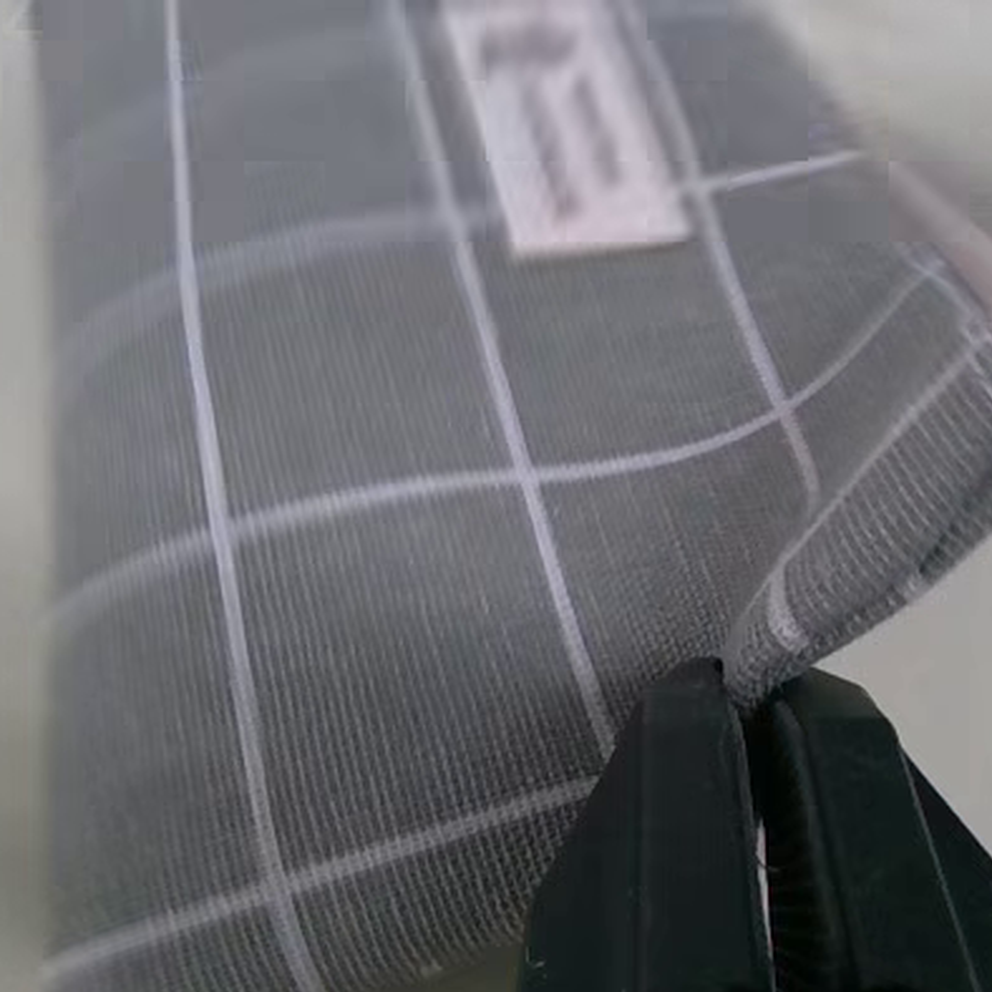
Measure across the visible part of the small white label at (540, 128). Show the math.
Real span ≈ 2.3 cm
Endpoints: (484, 146), (641, 99)
Apparent span = √((641 − 484)² + (146 − 99)²) = 164 px
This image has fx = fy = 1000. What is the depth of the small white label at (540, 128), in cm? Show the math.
Depth = focal length × real span / apparent span = 1000 × 2.3 / 164 = 14.0 cm
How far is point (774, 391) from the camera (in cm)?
11.8
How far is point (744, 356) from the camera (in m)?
0.122
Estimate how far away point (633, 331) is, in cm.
12.5
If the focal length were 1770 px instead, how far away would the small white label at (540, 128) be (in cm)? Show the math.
Depth = focal length × real span / apparent span = 1770 × 2.3 / 164 = 24.8 cm
